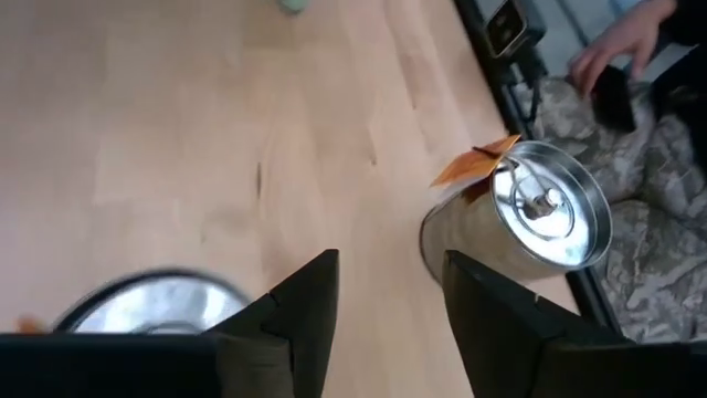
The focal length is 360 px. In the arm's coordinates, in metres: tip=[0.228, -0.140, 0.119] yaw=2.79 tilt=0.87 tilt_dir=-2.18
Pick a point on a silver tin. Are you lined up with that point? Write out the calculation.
Silver tin: pixel (538, 239)
Where the gripper would land if lowered straight down: (312, 329)
Error right in the image ≈ 0.103 m
Error up in the image ≈ 0.038 m
Image right, in the arm's axes = (cos(yaw), sin(yaw)) = (cos(2.79), sin(2.79)) = (-0.939, 0.344)
Image up, in the arm's axes = (-sin(yaw), cos(yaw)) = (-0.344, -0.939)
Move = error right × image right + error up × image up = 0.103 × (-0.939, 0.344) + 0.038 × (-0.344, -0.939) = (-0.110, 0.000) m
Goal = tip + move = (0.228, -0.140) + (-0.110, 0.000) = (0.118, -0.140) m
Distance to move = √((-0.110)² + 0.000²) = 0.110 m
Lined up (within 0.02 m)? 0.110 ≥ 0.02, so no
